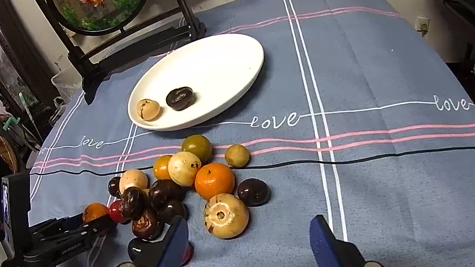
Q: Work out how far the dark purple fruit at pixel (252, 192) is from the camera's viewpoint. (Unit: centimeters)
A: 24.8 centimeters.
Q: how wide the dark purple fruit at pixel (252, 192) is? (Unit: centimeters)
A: 3.2 centimeters.
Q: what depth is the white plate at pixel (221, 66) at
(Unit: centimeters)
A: 43.0 centimeters.
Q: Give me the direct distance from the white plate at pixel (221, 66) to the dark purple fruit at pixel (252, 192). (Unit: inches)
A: 11.0 inches.
